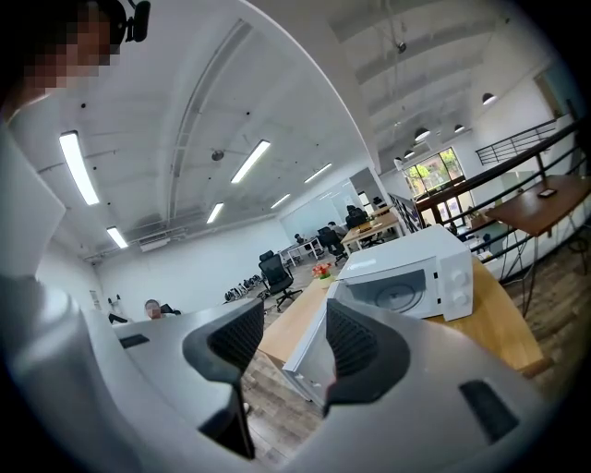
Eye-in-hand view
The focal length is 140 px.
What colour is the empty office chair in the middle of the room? The office chair is black.
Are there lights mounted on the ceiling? Yes, there are several lights on the ceiling.
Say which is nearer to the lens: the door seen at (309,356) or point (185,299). door seen at (309,356)
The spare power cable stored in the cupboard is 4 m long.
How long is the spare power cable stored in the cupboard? The spare power cable is 4 m long.
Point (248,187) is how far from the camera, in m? 4.67
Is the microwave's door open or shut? Shut
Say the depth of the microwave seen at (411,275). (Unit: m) 0.52
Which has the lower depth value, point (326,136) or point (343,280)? point (343,280)
